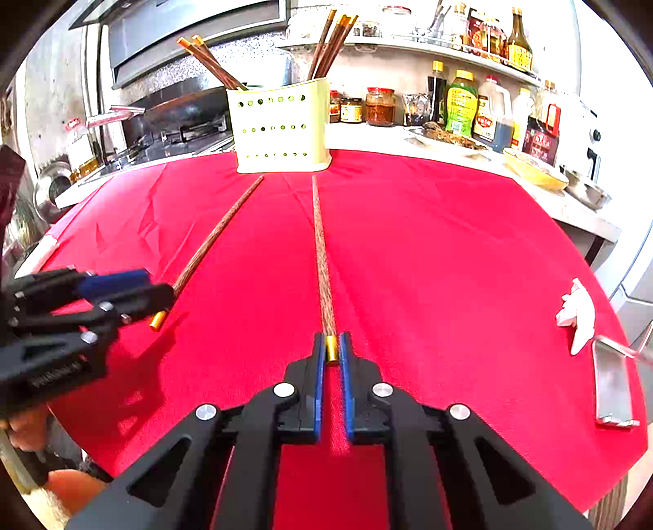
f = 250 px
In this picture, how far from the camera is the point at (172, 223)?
0.244 m.

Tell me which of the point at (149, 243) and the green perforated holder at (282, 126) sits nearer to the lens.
The point at (149, 243).

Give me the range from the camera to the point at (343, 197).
0.267 m.

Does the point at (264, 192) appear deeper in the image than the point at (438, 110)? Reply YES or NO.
NO.

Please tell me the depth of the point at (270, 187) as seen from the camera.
0.295 m.

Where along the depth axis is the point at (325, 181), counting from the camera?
0.301 m.

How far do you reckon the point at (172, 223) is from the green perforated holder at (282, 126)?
0.191 m.

